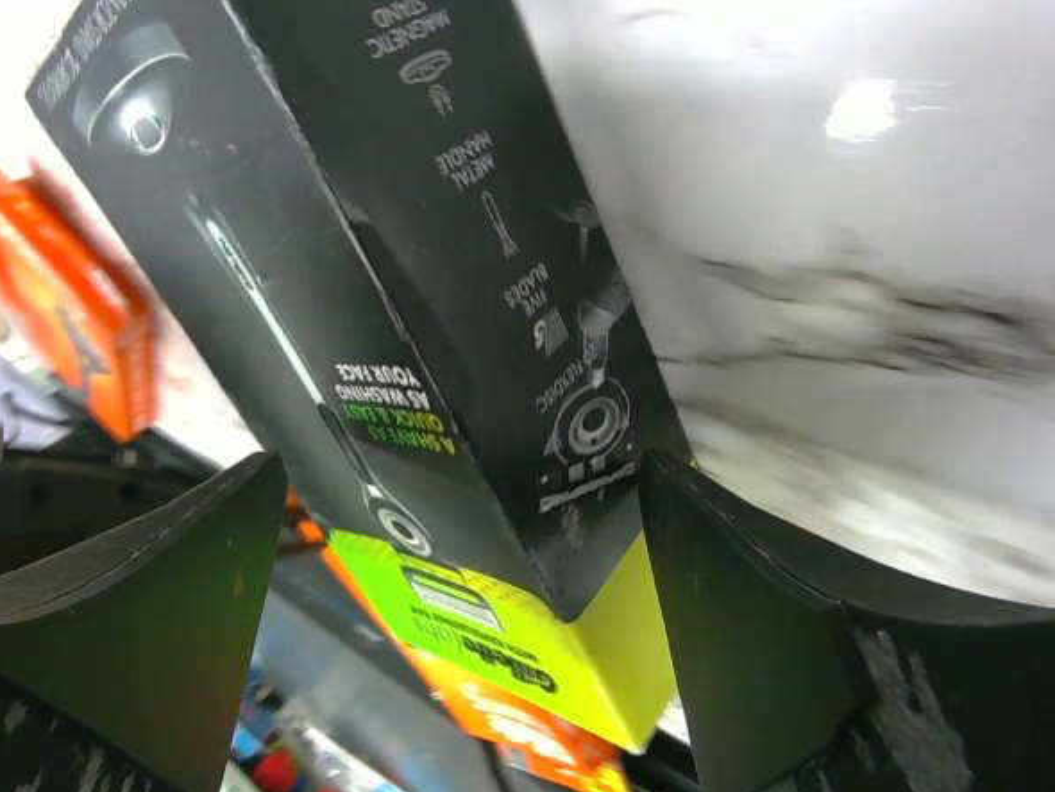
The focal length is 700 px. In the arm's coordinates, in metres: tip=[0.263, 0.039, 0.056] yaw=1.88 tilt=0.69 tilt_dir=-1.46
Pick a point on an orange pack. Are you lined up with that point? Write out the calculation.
Orange pack: pixel (83, 315)
Going straight down, the gripper lands at: (458, 466)
Offset right in the picture ≈ -0.282 m
Offset up in the picture ≈ -0.106 m (measured in the arm's xy plane; from this camera angle, the point appears above the landing spot)
Picture right, in the arm's axes = (cos(yaw), sin(yaw)) = (cos(1.88), sin(1.88)) = (-0.304, 0.953)
Picture up, in the arm's axes = (-sin(yaw), cos(yaw)) = (-0.953, -0.304)
Move = offset right × picture right + offset up × picture up = -0.282 × (-0.304, 0.953) + (-0.106) × (-0.953, -0.304) = (0.187, -0.237) m
New position = tip + move = (0.263, 0.039) + (0.187, -0.237) = (0.450, -0.198) m
Distance to move = √(0.187² + (-0.237)²) = 0.302 m
Lined up (within 0.02 m)? 0.302 ≥ 0.02, so no
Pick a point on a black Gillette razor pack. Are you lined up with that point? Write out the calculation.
Black Gillette razor pack: pixel (313, 133)
Going straight down, the gripper lands at: (458, 466)
Offset right in the picture ≈ -0.017 m
Offset up in the picture ≈ 0.073 m
Picture right, in the arm's axes = (cos(yaw), sin(yaw)) = (cos(1.88), sin(1.88)) = (-0.304, 0.953)
Picture up, in the arm's axes = (-sin(yaw), cos(yaw)) = (-0.953, -0.304)
Move = offset right × picture right + offset up × picture up = -0.017 × (-0.304, 0.953) + 0.073 × (-0.953, -0.304) = (-0.064, -0.038) m
New position = tip + move = (0.263, 0.039) + (-0.064, -0.038) = (0.199, 0.001) m
Distance to move = √((-0.064)² + (-0.038)²) = 0.074 m
Lined up (within 0.02 m)? 0.074 ≥ 0.02, so no
